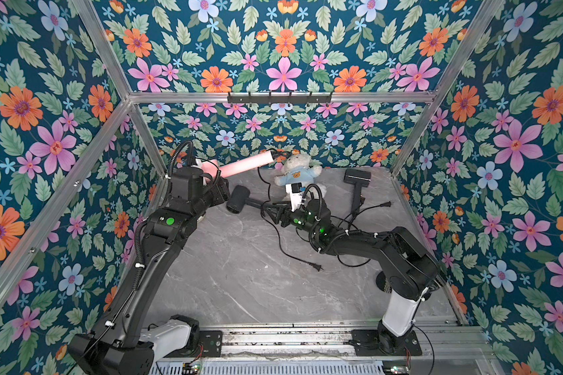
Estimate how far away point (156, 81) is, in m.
0.91
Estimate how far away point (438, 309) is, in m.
0.82
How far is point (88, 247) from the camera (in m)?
0.78
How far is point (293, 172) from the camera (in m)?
1.11
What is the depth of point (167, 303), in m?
0.84
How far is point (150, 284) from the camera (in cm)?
43.2
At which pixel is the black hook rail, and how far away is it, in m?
(250, 99), 0.941 m
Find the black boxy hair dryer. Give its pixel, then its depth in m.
(360, 178), 1.122 m
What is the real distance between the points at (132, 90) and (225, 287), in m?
0.83
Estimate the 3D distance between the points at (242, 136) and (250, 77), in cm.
27.5
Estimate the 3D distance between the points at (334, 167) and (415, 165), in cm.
35.8
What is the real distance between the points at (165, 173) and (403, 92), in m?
1.13
